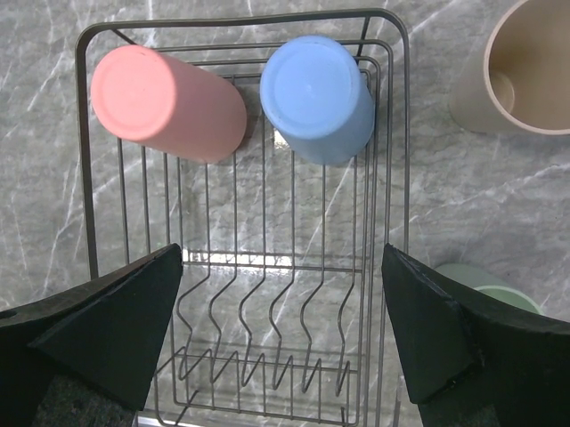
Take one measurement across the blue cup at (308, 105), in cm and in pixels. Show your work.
Actual size ≈ 5.9 cm
Edges: (271, 124), (362, 79)
Apparent size = √((362 - 271)² + (124 - 79)²) = 102 px
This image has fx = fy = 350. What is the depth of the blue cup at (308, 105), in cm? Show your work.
Depth = focal length · actual size / apparent size = 350 · 5.9 / 102 = 20.2 cm
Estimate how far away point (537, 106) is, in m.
0.285
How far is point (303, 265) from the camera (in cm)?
38.0
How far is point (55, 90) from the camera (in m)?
0.401
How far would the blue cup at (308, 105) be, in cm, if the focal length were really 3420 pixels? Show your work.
Depth = focal length · actual size / apparent size = 3420 · 5.9 / 102 = 197.8 cm
